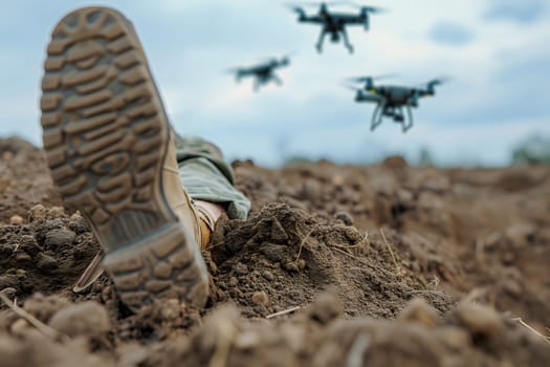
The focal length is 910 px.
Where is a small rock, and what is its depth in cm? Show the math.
Pixel: (82, 320)
Endpoints: (49, 321), (108, 320)
Apparent size = √((108 − 49)² + (321 − 320)²) = 59 px
Actual size ≈ 5.0 cm
Distance from the camera = focal length × actual size / apparent size = 910 × 5.0 / 59 = 77.1 cm
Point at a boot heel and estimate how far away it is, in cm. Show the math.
Pixel: (159, 268)
Endpoints: (106, 268), (204, 268)
Apparent size = 204 − 106 = 98 px
Actual size ≈ 9.2 cm
Distance from the camera = focal length × actual size / apparent size = 910 × 9.2 / 98 = 85.4 cm
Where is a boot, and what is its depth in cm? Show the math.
Pixel: (121, 158)
Endpoints: (70, 14), (167, 297)
Apparent size = √((167 − 70)² + (297 − 14)²) = 299 px
Actual size ≈ 27.7 cm
Distance from the camera = focal length × actual size / apparent size = 910 × 27.7 / 299 = 84.3 cm
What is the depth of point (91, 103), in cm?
83.7
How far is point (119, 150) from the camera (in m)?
0.841
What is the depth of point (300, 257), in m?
1.014
